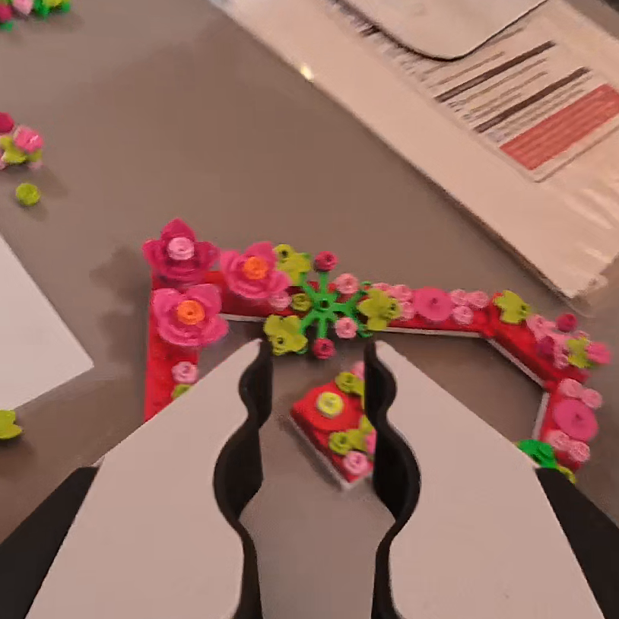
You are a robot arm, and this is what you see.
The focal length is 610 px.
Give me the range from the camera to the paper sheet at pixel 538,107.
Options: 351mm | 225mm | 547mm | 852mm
351mm
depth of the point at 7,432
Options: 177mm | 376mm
177mm
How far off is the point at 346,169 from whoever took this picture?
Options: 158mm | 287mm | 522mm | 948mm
287mm
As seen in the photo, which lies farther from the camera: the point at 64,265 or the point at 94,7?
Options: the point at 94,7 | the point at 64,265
the point at 94,7
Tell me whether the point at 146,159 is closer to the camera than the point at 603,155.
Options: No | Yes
Yes
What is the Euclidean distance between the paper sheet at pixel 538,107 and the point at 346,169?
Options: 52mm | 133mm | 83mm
133mm
